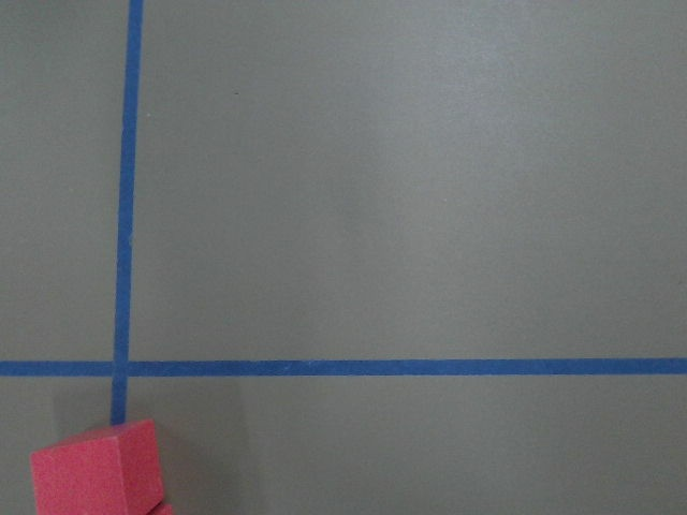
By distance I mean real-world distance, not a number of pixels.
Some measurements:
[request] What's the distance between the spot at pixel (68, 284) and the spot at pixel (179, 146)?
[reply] Roughly 4.7 in
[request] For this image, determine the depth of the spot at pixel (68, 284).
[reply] Roughly 13.0 in
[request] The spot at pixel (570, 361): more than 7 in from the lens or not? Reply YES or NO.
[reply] YES
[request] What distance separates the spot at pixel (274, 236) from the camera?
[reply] Roughly 12.9 in
